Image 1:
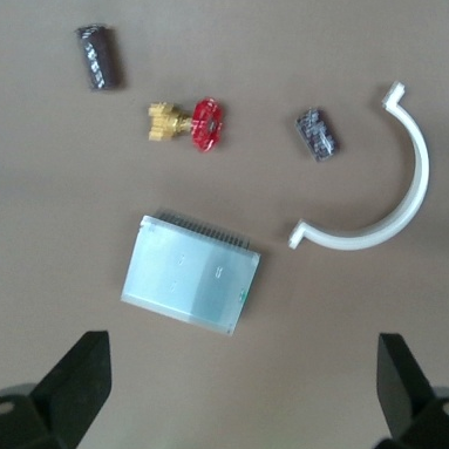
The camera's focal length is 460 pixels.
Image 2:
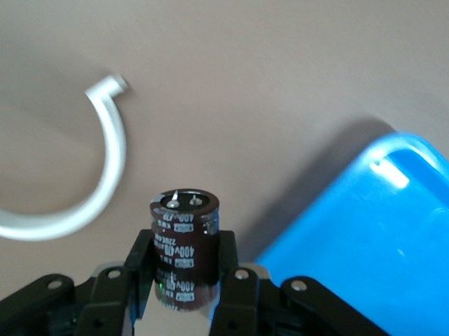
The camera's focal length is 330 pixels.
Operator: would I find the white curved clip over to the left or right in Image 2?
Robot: Left.
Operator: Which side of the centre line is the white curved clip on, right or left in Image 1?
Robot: Right.
